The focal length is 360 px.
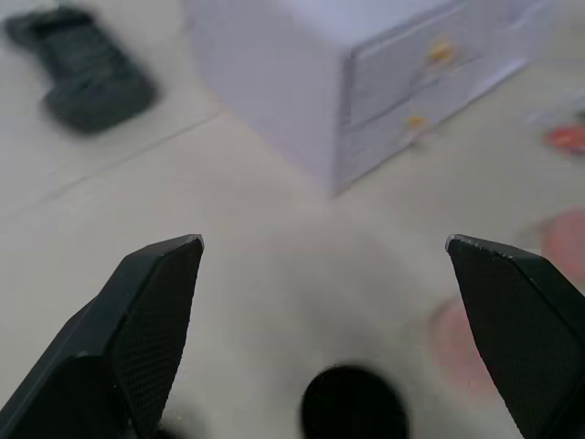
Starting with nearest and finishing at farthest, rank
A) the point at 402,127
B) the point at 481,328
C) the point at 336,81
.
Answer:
the point at 481,328, the point at 336,81, the point at 402,127

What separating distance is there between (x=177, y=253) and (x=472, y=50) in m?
0.268

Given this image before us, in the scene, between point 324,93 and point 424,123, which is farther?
point 424,123

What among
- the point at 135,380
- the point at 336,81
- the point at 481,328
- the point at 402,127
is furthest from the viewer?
the point at 402,127

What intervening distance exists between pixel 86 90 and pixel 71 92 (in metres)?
0.012

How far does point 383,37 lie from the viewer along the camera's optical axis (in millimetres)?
190

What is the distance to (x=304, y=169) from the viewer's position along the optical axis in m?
0.275

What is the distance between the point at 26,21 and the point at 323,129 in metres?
0.362

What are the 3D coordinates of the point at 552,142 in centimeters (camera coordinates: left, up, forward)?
(-22.7, 6.5, 30.6)

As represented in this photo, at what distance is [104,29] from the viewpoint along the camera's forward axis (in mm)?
362

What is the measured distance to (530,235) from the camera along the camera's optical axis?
253 mm

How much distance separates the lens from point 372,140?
0.819 ft

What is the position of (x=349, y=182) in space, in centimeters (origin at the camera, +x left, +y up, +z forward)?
(-4.5, 2.6, 27.4)

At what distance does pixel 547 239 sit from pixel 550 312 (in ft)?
0.737

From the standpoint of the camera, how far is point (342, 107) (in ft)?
0.670

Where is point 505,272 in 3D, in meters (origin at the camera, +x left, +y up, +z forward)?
(-0.045, -0.012, 0.075)

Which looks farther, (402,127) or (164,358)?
(402,127)

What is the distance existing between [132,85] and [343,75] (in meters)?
0.213

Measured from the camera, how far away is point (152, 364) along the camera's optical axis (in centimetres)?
6.7

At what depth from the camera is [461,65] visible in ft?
0.862

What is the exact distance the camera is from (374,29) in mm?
193

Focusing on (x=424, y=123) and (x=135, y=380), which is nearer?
(x=135, y=380)

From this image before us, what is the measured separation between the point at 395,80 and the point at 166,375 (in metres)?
0.204
